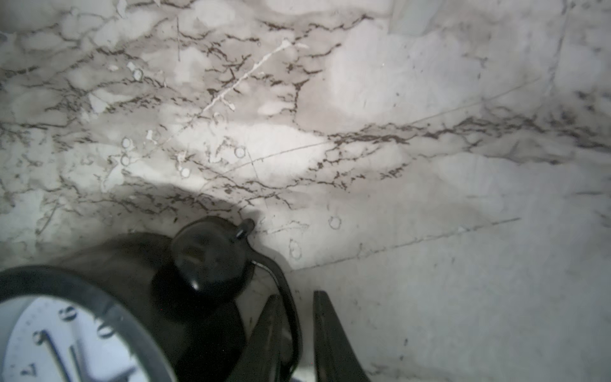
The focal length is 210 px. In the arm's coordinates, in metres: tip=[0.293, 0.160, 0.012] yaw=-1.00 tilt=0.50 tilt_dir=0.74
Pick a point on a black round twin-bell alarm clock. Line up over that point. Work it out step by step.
Black round twin-bell alarm clock: pixel (126, 312)
Spot straight below the gripper: (300, 301)
Gap right in the picture ≈ -0.053 m
Gap up in the picture ≈ 0.012 m (measured in the arm's xy plane; from this camera angle, the point appears below the landing spot)
Picture right, in the arm's axes = (cos(yaw), sin(yaw)) = (cos(-1.00), sin(-1.00)) = (0.540, -0.841)
Picture up, in the arm's axes = (-sin(yaw), cos(yaw)) = (0.841, 0.540)
Move = gap right · picture right + gap up · picture up = -0.053 · (0.540, -0.841) + 0.012 · (0.841, 0.540) = (-0.019, 0.051) m
Target = tip + move = (0.293, 0.160) + (-0.019, 0.051) = (0.274, 0.211) m
Distance to move = √((-0.019)² + 0.051²) = 0.054 m
Lined up to begin with (within 0.02 m)? 0.054 ≥ 0.02, so no
